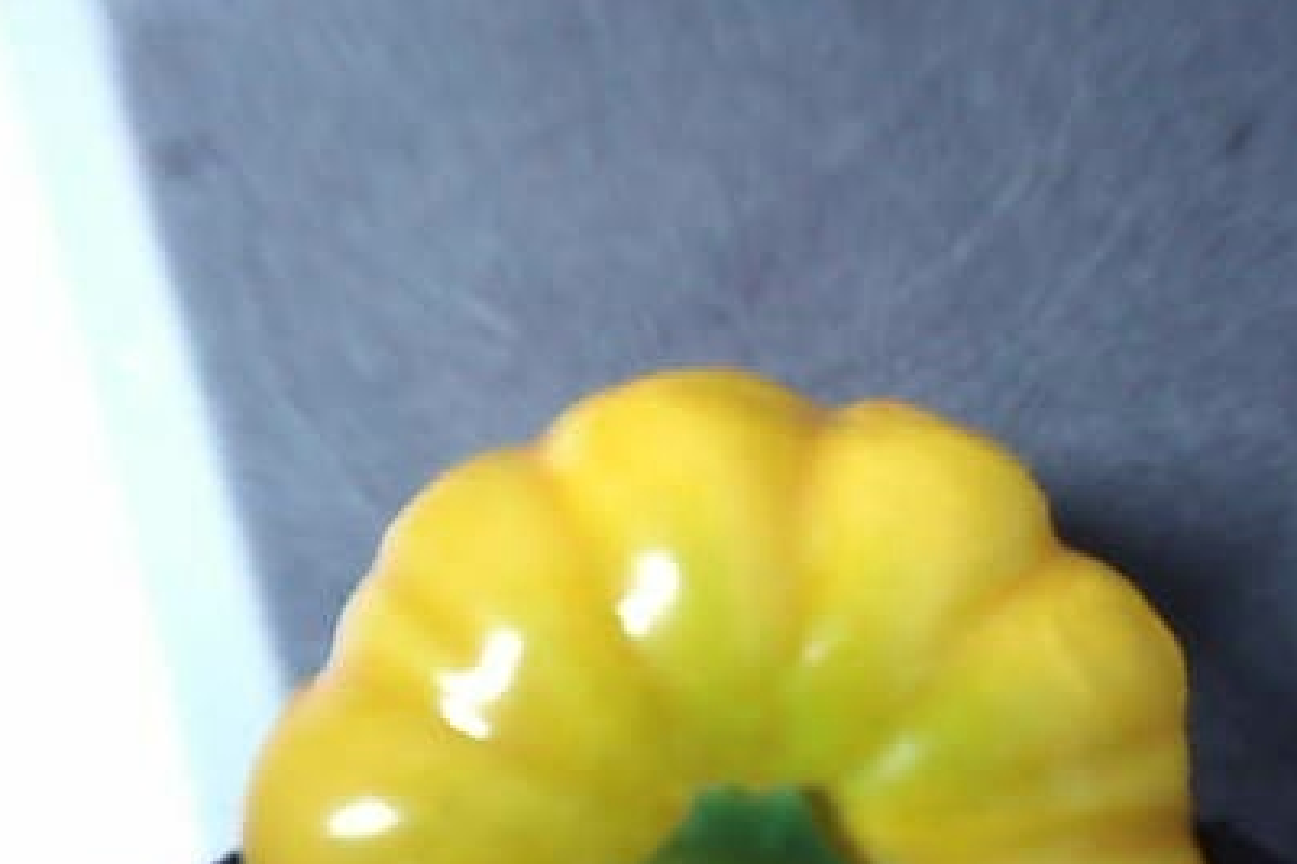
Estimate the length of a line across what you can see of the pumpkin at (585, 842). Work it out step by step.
Real size ~ 6.7 cm
Edge pixels: (247, 842), (1195, 842)
Apparent size = 1195 - 247 = 948 px
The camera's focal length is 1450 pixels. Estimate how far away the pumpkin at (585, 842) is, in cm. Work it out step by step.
Depth = focal length * real size / apparent size = 1450 * 6.7 / 948 = 10.2 cm
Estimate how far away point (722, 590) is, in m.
0.10
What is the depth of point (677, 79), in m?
0.20
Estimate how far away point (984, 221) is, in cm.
19.2
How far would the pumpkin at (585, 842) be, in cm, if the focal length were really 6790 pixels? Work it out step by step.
Depth = focal length * real size / apparent size = 6790 * 6.7 / 948 = 48.0 cm
